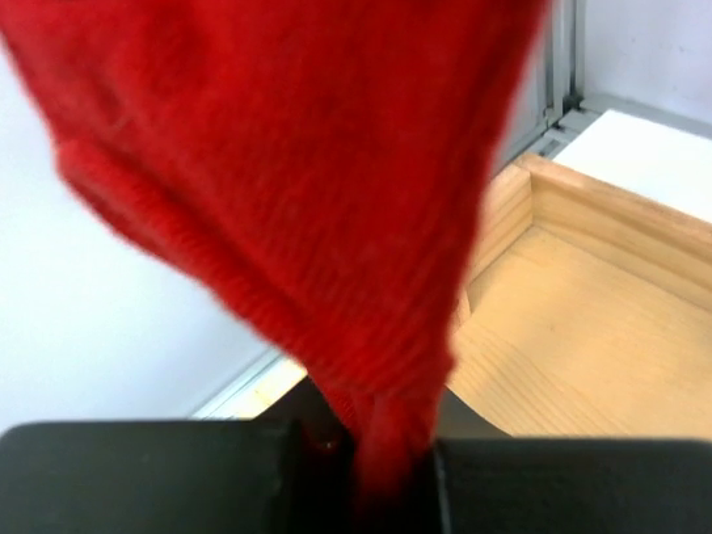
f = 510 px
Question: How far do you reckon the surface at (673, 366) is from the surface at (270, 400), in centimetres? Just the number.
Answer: 20.7

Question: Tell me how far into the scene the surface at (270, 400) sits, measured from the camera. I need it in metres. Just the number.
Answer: 0.259

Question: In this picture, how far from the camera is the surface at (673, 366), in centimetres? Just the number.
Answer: 25.7

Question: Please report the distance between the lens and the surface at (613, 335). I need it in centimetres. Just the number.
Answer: 27.8

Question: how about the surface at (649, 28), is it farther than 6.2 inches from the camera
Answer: Yes.

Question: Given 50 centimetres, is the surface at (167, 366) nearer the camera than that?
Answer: Yes.

